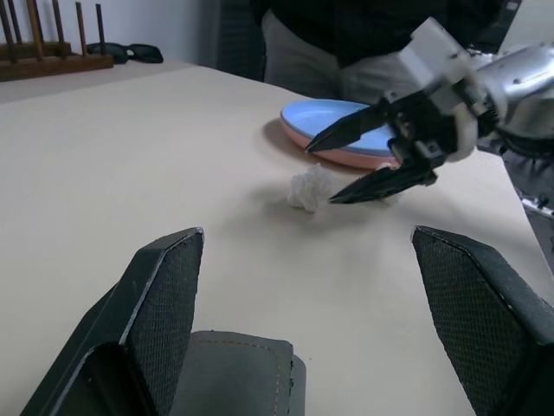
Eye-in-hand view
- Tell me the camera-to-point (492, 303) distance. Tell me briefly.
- I'd say 6.6 cm.
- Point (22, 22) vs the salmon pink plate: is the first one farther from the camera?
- Yes
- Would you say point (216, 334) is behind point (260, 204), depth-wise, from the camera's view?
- No
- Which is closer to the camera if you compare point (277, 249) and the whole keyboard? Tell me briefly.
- This photo doesn't show any whole keyboard.
